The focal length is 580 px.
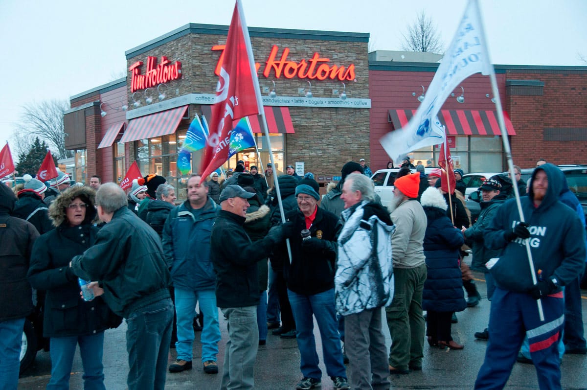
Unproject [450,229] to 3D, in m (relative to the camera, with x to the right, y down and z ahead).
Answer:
(1.70, 0.37, 6.31)

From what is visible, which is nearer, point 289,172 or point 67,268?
point 67,268

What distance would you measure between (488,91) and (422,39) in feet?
110

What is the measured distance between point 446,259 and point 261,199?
2.73 m

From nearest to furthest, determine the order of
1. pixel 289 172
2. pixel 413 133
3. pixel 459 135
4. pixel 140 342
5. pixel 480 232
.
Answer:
1. pixel 140 342
2. pixel 413 133
3. pixel 480 232
4. pixel 289 172
5. pixel 459 135

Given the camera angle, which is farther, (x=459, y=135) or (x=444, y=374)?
(x=459, y=135)

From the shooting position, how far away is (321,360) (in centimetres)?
651

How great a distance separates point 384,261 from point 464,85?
2172 centimetres

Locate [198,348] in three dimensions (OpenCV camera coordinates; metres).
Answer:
(-1.15, 1.86, 7.07)

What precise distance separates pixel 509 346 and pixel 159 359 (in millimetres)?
2688

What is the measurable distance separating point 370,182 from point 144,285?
208cm

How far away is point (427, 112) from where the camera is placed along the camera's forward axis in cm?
551

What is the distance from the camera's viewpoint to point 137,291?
164 inches

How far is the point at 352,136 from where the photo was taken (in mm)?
23484

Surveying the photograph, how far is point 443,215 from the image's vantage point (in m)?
6.40

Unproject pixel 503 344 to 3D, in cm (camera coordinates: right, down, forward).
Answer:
(159, 114, 443)

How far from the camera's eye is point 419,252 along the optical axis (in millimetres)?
5871

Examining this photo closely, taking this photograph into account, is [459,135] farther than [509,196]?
Yes

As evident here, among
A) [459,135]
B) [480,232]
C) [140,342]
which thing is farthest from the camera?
[459,135]

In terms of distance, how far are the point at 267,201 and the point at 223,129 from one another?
238 centimetres

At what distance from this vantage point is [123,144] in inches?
1116

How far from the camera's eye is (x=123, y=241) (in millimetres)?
4156

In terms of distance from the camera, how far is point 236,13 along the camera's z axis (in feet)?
19.0
